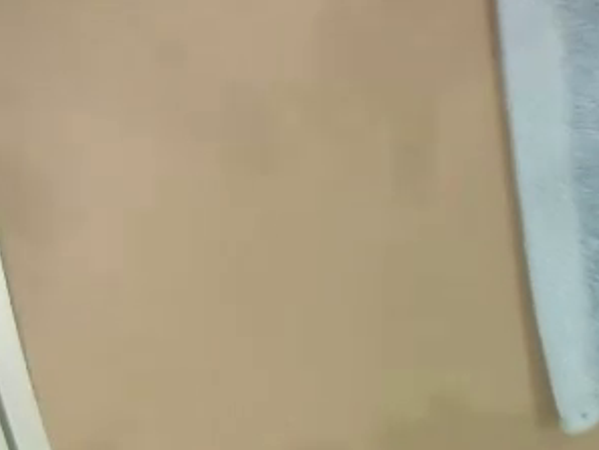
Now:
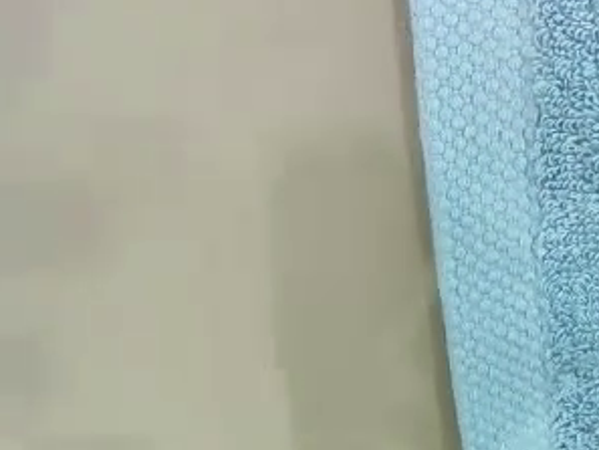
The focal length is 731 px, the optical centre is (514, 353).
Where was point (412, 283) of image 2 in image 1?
[501, 186]
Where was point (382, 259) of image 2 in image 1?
[484, 172]
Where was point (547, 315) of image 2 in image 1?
[578, 203]
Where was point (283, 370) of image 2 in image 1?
[422, 244]
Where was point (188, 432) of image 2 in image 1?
[354, 292]
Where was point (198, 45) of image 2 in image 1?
[376, 47]
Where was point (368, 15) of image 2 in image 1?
[475, 34]
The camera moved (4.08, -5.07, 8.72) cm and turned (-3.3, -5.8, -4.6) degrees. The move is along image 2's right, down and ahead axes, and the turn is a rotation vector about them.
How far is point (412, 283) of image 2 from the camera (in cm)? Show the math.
Same point in image 1: (501, 186)
Lens distortion: small
Without the rotation = (501, 186) rotated by (3.3, 5.8, 4.6) degrees = (591, 143)
Disparity in x = 591 − 412 = 179 px
Pixels from centre = 591 − 514 = 77 px
Depth = (focal length × move right − pixels from centre × move ahead) / disparity = (731 × 4.08 − 77 × 8.72) / 179 = (2982.48 − 671.44) / 179 = 2311.04 / 179 = 12.9 cm
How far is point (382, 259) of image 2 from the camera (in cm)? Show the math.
Same point in image 1: (484, 172)
Lens distortion: small
Without the rotation = (484, 172) rotated by (3.3, 5.8, 4.6) degrees = (575, 127)
Disparity in x = 575 − 382 = 193 px
Pixels from centre = 575 − 514 = 61 px
Depth = (focal length × move right − pixels from centre × move ahead) / disparity = (731 × 4.08 − 61 × 8.72) / 193 = (2982.48 − 531.92) / 193 = 2450.56 / 193 = 12.7 cm
